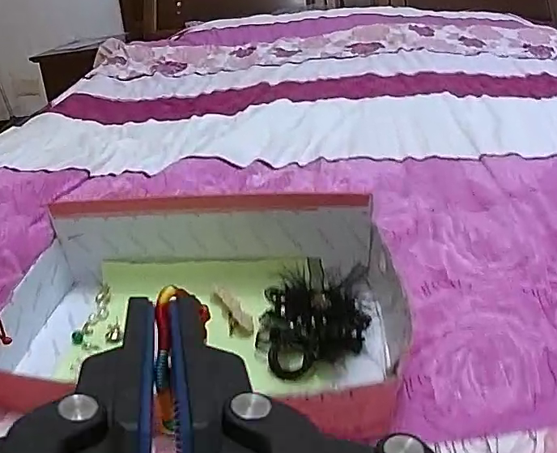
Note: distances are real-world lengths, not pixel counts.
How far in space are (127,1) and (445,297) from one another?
202.3 centimetres

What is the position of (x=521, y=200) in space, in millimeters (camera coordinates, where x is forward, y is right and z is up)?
(499, 270, 22)

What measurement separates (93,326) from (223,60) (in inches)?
43.47

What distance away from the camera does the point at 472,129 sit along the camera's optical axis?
2.322 ft

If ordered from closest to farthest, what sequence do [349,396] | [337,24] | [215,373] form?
1. [215,373]
2. [349,396]
3. [337,24]

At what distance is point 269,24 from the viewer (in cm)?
153.9

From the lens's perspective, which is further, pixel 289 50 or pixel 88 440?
pixel 289 50

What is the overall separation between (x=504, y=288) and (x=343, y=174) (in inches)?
10.34

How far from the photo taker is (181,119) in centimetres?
90.0

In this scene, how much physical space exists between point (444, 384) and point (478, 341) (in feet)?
0.151

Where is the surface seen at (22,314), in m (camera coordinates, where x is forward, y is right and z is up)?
(0.349, -0.197, -0.073)

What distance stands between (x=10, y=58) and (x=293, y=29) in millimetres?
1574

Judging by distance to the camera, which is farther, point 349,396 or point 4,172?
point 4,172

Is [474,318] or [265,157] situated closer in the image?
[474,318]

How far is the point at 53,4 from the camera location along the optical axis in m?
2.004

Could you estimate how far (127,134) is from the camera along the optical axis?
0.853 metres

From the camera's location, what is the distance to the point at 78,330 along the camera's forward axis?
0.376m

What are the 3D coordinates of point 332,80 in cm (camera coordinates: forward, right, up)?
(101.1, 12.1, 30.0)

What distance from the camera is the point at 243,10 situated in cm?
183.3

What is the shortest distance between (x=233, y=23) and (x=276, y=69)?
50.1 cm

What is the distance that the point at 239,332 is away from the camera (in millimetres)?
365

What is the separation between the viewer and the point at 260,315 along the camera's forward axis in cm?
38.1

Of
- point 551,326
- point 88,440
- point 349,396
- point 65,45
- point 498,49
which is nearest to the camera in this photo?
point 88,440
